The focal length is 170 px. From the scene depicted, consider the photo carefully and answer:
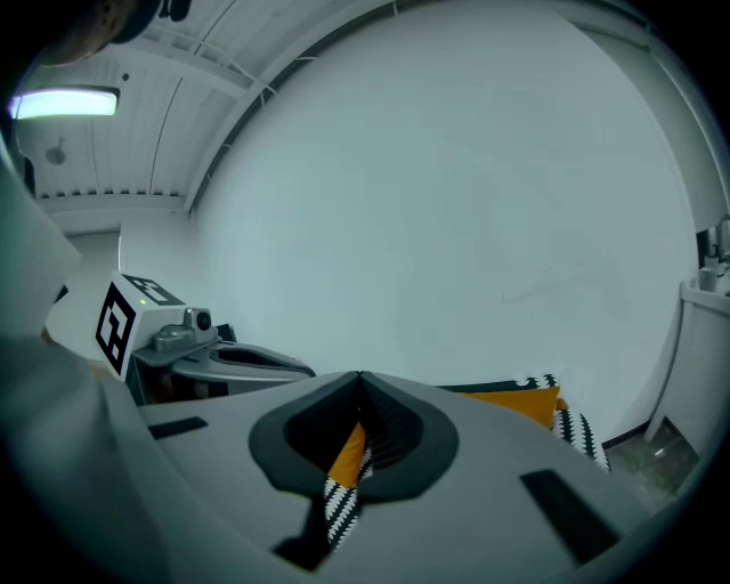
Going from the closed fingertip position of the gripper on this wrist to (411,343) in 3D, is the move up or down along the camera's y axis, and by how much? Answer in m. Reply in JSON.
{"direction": "down", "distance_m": 0.175}

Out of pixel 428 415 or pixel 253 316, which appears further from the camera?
pixel 253 316

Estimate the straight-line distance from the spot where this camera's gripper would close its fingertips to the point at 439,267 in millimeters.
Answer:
535

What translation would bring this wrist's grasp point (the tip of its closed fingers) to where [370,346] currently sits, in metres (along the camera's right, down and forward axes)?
(0.032, 0.213, 0.619)

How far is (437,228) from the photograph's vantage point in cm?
54.4

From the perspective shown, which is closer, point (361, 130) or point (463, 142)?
point (463, 142)

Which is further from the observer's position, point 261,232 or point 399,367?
point 261,232

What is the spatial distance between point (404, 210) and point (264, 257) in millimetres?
884

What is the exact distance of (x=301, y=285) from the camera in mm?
867

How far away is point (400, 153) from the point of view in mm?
555

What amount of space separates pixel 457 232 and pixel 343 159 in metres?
0.577

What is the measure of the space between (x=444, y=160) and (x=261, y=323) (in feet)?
4.557

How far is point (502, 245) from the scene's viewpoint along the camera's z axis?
449 mm

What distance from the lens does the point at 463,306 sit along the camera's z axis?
1.746 feet

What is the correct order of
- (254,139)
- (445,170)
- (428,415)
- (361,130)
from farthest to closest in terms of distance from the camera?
1. (254,139)
2. (361,130)
3. (445,170)
4. (428,415)

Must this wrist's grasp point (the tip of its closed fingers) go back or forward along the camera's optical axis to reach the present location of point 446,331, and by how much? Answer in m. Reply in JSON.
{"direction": "forward", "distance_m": 0.462}

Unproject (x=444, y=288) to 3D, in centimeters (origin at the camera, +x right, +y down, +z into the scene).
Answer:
(27.4, 0.9, 55.8)

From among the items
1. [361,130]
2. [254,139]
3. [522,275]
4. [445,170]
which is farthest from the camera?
[254,139]

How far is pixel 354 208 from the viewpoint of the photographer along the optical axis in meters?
0.676

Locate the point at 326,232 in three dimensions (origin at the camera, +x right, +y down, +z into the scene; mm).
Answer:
(-171, -242, 753)

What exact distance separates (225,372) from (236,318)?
5.502ft

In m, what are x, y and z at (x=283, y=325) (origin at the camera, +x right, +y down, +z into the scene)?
(-0.502, 0.250, 0.994)

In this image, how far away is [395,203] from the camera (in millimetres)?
599

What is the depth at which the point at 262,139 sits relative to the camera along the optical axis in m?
0.898

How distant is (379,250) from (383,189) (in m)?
0.237

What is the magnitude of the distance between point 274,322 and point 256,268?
38.5 cm

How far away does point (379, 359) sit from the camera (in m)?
0.712
